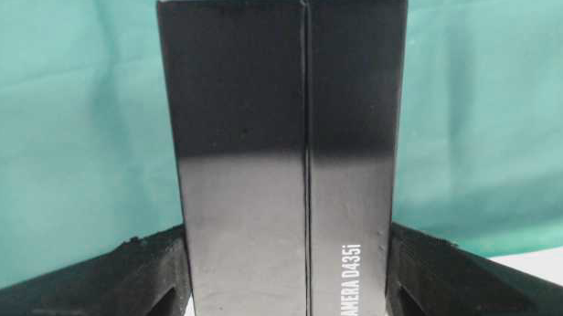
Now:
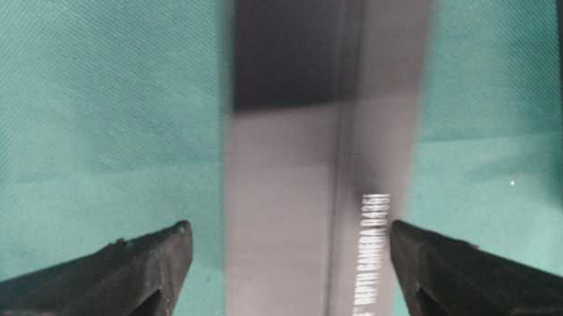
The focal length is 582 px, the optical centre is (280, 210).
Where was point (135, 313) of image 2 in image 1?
on the gripper
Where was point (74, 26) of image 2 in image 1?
out of view
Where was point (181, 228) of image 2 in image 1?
on the gripper
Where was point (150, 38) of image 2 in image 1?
out of view
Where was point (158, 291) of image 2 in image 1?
on the gripper
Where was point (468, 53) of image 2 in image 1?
out of view
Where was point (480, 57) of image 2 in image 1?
out of view
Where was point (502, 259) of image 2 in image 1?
on the gripper
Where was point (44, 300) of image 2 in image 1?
on the gripper
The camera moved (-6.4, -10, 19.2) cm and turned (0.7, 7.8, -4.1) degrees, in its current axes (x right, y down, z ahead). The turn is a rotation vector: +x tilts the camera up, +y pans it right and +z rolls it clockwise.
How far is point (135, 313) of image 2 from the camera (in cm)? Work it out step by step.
Same point in image 1: it moves with the camera, so can't triangulate
Depth by eye ≈ 13.9 cm
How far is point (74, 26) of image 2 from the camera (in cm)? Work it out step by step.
Same point in image 1: out of view, so can't triangulate
Depth by eye ≈ 20.4 cm
